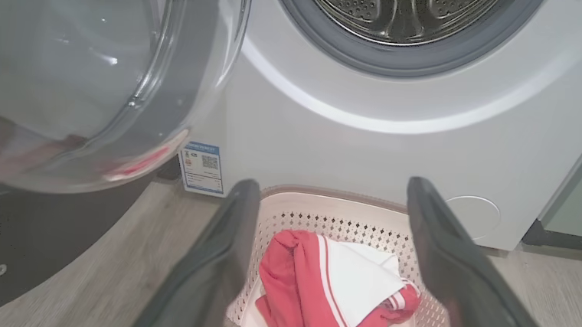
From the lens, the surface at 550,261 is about 674 mm away.
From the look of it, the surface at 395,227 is 563 mm from the camera.
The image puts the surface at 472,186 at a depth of 571 mm.
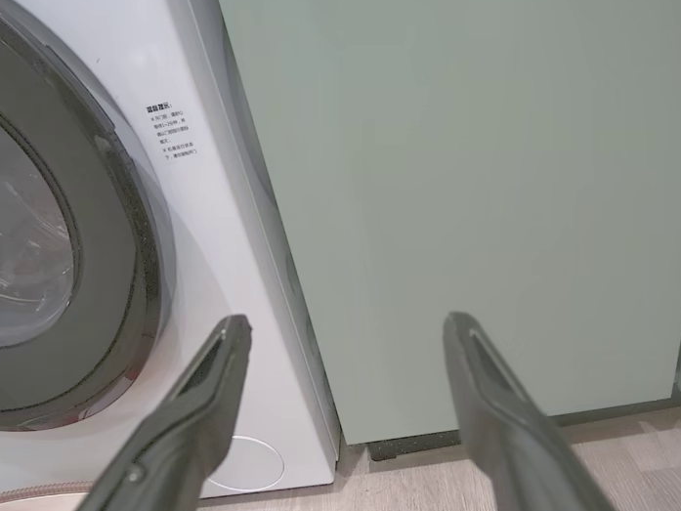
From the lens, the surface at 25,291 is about 553 mm away.
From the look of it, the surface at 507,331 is 546 mm from the camera.
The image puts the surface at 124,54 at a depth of 413 mm.
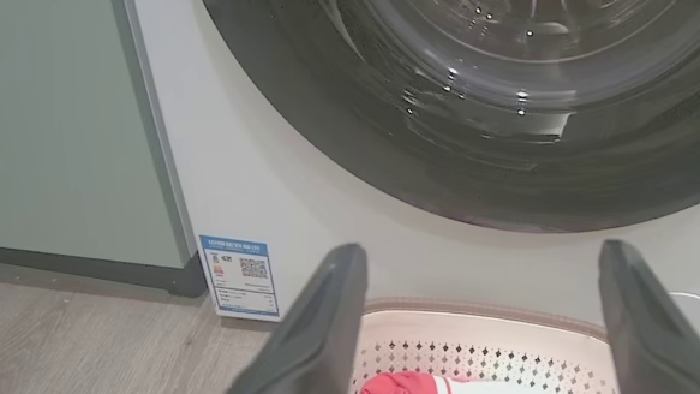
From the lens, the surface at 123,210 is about 681 mm away.
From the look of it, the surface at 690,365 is 66 mm from the camera.
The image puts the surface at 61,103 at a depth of 613 mm.
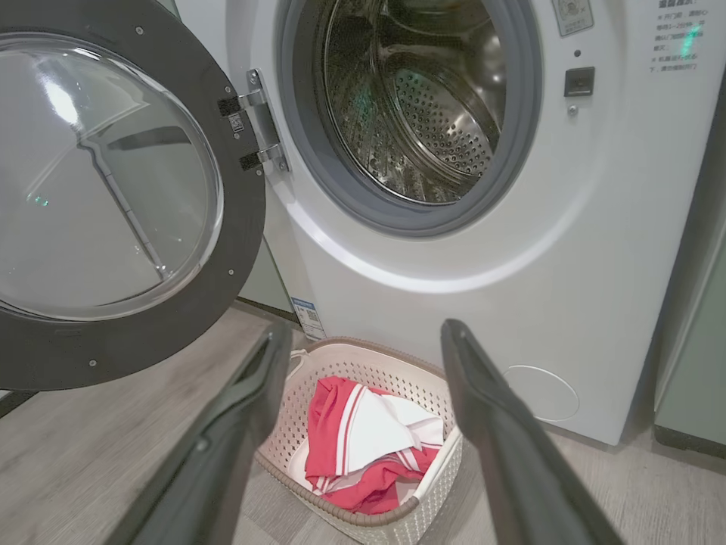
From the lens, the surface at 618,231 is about 358 mm away.
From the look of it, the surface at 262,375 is 85 mm from the camera.
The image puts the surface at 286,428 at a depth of 600 mm.
